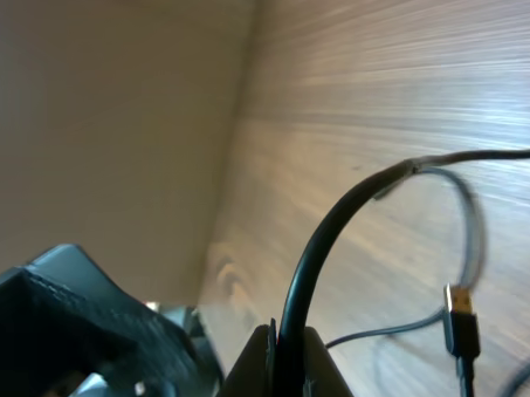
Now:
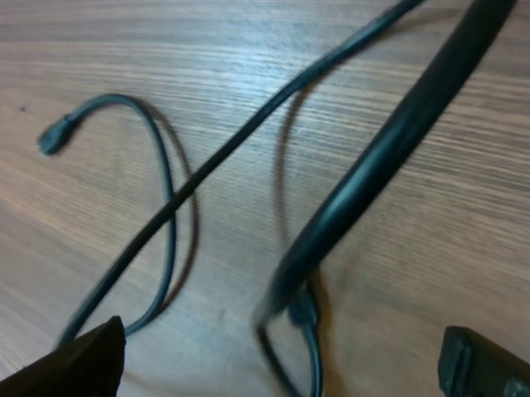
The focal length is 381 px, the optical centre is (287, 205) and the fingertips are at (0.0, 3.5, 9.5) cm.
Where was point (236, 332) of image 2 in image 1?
[506, 343]
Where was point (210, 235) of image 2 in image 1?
[492, 268]
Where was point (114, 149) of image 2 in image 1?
[422, 203]
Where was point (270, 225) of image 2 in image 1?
out of view
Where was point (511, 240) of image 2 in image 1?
out of view
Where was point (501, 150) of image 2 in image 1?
out of view
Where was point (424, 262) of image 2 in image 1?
out of view
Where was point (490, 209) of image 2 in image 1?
out of view
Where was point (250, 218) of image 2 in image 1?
out of view
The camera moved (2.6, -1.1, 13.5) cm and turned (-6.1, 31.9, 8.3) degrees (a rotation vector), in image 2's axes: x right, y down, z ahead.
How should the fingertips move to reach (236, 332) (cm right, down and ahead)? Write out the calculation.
In image 1: (506, 343)
Lens distortion: small
With the camera's turn undone = (506, 343) rotated by (6.1, -31.9, -8.3) degrees = (283, 269)
Disparity in y = 269 - 332 = -63 px
Pixels from centre = 269 - 205 = 64 px
Depth = (focal length · move down - pixels from centre · move ahead) / disparity = (381 · (-1.1) - 64 · 13.5) / (-63) = (-419.1 - 864) / (-63) = -1283.1 / (-63) = 20.4 cm
Right of the camera = (x - centre x) · depth / focal length = (236 - 287) · 20.4 / 381 = -2.7 cm
Down from the camera = (y - centre y) · depth / focal length = (332 - 205) · 20.4 / 381 = 6.8 cm
From the fingertips = (right, down, depth) - fingertips = (-2.7, 6.8, 20.4) - (0.0, 3.5, 9.5) = (-2.7, 3.3, 10.9) cm
If I closed now, would that point be between the fingertips? no
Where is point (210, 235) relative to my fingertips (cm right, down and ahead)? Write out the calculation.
In image 1: (492, 268)
Lens distortion: too large to triangulate
Depth by eye ≈ 21.2 cm
Right of the camera = (x - centre x) · depth / focal length = (210 - 287) · 21.2 / 381 = -4.3 cm
Down from the camera = (y - centre y) · depth / focal length = (235 - 205) · 21.2 / 381 = 1.7 cm
From the fingertips = (right, down, depth) - fingertips = (-4.3, 1.7, 21.2) - (0.0, 3.5, 9.5) = (-4.3, -1.8, 11.7) cm
If I closed now, would that point be between the fingertips? no
